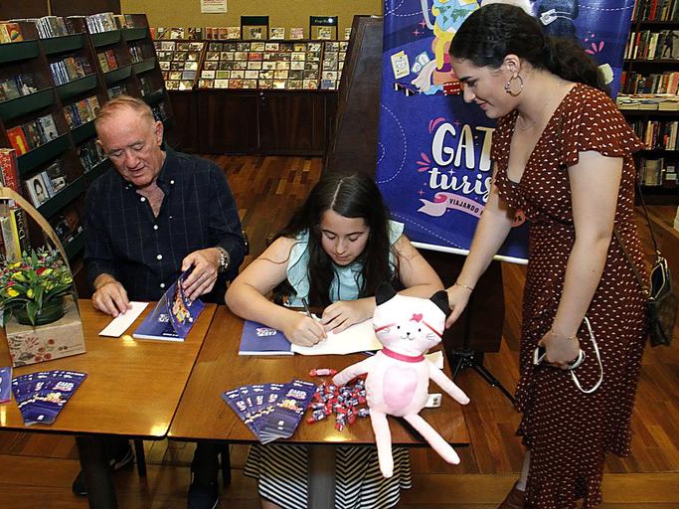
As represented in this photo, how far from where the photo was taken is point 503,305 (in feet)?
9.63

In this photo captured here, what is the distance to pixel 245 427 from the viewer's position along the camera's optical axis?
1240 millimetres

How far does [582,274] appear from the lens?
145 centimetres

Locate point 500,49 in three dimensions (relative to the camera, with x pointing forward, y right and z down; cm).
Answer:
(142, 37, -47)

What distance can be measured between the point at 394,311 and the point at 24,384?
0.85 meters

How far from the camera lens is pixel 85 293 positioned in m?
3.28

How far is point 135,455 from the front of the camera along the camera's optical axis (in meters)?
2.28

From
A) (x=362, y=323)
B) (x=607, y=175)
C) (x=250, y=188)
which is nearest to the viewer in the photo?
(x=607, y=175)

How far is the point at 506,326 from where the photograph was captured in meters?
3.49

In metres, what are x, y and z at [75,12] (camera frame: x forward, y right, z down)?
(5.86, -2.56, -2.34)

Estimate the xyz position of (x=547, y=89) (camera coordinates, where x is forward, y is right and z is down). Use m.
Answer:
(1.47, 0.49, -0.39)

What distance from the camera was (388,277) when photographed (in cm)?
181

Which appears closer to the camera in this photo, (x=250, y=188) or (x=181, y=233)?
(x=181, y=233)

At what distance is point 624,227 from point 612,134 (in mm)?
278

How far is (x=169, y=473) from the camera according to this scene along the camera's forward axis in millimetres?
2255

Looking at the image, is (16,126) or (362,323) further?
(16,126)

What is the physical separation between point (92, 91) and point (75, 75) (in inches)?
14.4

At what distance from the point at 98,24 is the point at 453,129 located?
11.2 feet

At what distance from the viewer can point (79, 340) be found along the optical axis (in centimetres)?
149

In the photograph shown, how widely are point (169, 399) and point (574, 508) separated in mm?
1224

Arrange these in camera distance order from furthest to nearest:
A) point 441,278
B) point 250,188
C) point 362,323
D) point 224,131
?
point 224,131 → point 250,188 → point 441,278 → point 362,323

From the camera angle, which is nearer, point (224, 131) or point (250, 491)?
point (250, 491)

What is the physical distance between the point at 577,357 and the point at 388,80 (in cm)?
117
